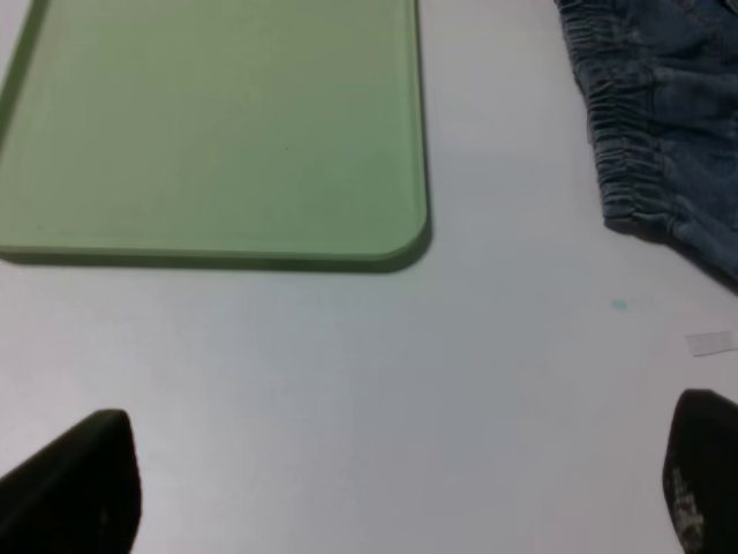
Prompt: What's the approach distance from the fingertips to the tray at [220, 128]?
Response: Approximately 28.2 centimetres.

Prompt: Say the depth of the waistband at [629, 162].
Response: The camera is 37.7 centimetres from the waistband at [629, 162].

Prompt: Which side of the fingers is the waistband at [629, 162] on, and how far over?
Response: Roughly 13.5 centimetres to the right.

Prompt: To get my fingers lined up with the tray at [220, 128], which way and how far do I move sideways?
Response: 8.4 centimetres to the left.

